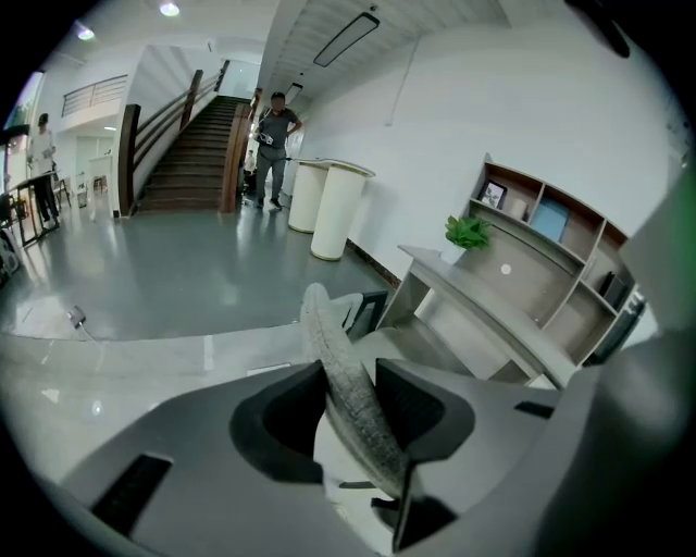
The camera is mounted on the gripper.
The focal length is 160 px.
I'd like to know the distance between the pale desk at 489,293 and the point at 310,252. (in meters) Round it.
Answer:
1.28 meters or so.
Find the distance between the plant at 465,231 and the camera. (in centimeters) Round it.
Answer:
Depth: 64 centimeters.
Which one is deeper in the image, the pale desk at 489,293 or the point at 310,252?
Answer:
Looks like the point at 310,252.
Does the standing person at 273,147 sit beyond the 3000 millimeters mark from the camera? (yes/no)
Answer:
No.
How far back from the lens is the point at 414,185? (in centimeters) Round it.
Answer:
It's roughly 107 centimeters from the lens.
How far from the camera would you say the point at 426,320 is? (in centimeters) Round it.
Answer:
Maybe 104 centimeters.
